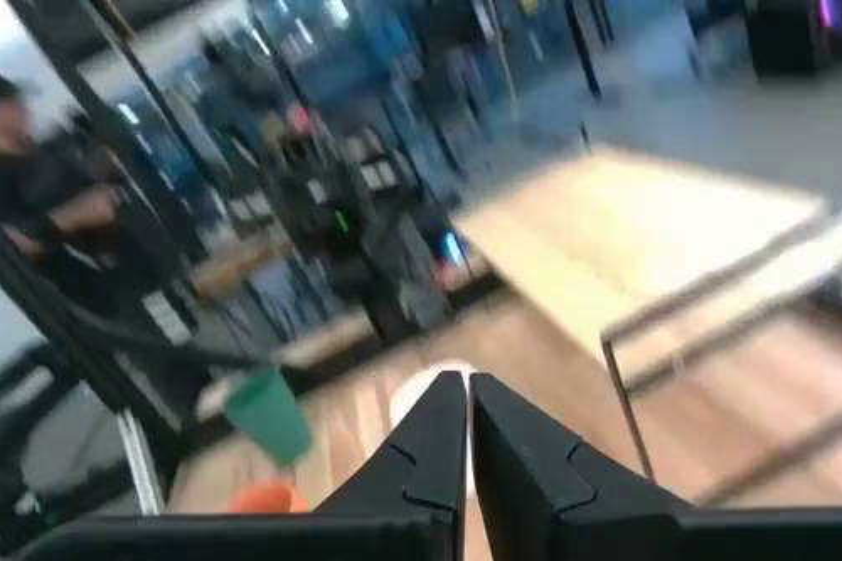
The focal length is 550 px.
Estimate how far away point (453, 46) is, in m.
3.838
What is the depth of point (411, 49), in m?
3.740
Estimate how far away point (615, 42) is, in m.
4.573
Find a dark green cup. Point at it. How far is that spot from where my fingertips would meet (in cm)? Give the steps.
Where the fingertips would meet: pixel (479, 391), depth ≈ 10.9 cm
Dark green cup: pixel (263, 411), depth ≈ 61.1 cm
Forward = object depth − fingertip depth = 61.1 − 10.9 = 50.2 cm
Right of the fingertips ≈ -19.3 cm
Down from the fingertips ≈ 10.8 cm
Total distance = √(forward² + right² + down²) = √(50.2² + (-19.3)² + 10.8²) = 54.9 cm
